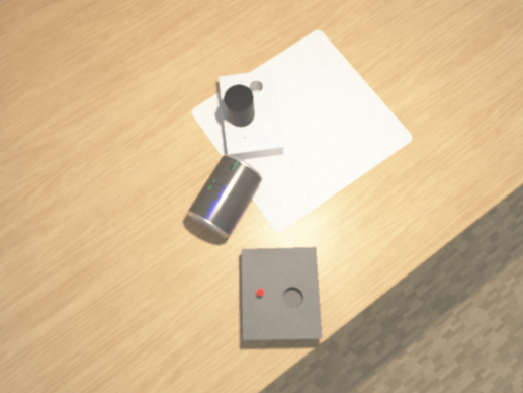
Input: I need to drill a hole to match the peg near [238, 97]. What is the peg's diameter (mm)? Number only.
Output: 45
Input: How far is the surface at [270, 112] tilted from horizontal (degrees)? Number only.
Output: 0
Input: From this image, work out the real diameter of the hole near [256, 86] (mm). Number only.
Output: 23
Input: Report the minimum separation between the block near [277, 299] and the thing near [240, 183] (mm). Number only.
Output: 27
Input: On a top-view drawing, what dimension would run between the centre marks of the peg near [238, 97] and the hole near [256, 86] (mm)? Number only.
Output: 55
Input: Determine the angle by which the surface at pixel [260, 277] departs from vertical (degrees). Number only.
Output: 90
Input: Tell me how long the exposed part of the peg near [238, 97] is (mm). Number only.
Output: 61
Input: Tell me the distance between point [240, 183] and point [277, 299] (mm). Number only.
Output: 176
